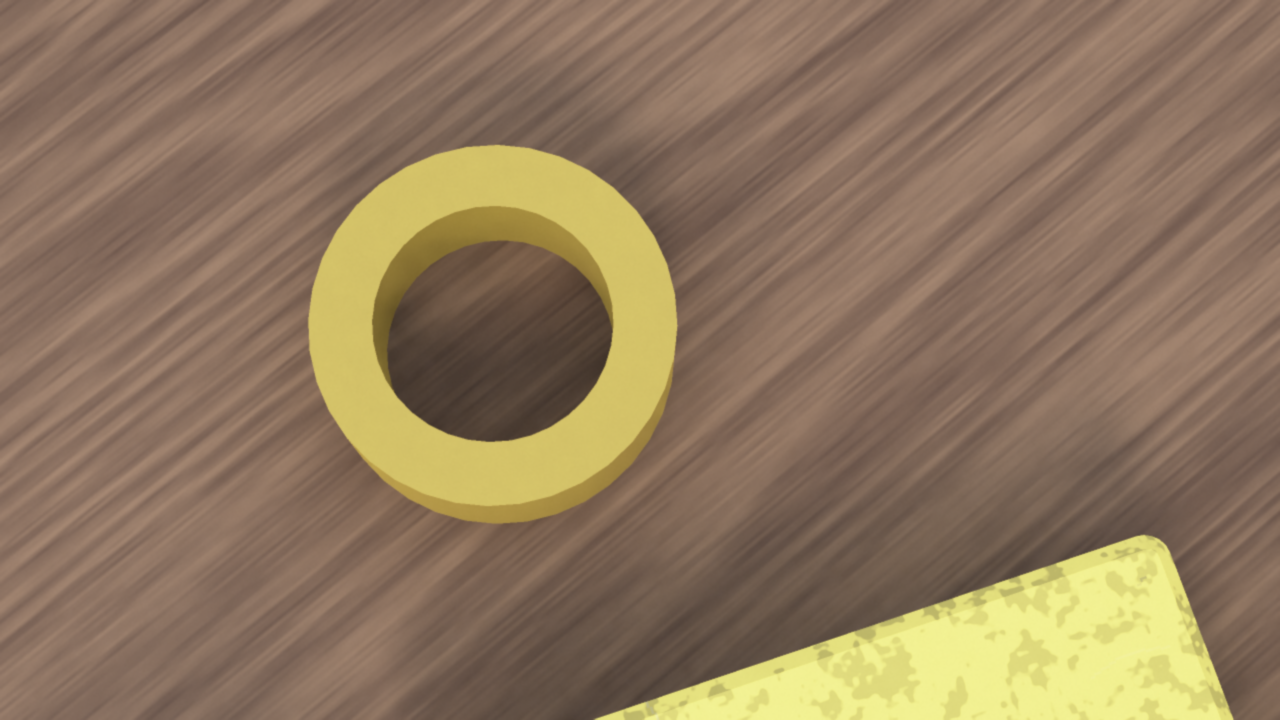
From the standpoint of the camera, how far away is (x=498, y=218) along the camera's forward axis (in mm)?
312

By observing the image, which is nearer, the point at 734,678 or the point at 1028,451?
the point at 734,678

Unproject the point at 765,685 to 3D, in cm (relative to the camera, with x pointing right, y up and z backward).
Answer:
(1.6, -4.1, -28.5)

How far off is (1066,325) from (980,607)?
0.053 meters

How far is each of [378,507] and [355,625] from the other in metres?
0.017

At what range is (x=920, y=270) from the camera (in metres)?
0.324

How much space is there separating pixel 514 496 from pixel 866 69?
0.273 ft

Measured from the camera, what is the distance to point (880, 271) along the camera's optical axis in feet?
1.062

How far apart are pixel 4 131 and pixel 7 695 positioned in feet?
0.263

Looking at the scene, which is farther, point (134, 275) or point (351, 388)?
point (134, 275)

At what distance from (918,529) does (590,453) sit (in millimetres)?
50

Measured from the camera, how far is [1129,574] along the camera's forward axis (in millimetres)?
288

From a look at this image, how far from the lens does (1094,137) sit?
327 mm

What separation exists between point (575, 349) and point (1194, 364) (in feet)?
0.286

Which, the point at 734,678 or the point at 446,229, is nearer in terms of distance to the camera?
the point at 734,678

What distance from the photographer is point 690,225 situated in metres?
0.325

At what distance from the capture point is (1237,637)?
1.030 ft

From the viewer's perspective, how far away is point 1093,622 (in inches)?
11.30

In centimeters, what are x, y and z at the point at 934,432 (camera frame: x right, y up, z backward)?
(4.1, -1.0, -31.9)

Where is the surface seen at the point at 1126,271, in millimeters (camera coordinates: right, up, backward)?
(69, 13, -324)

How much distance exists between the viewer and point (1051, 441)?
12.56 inches
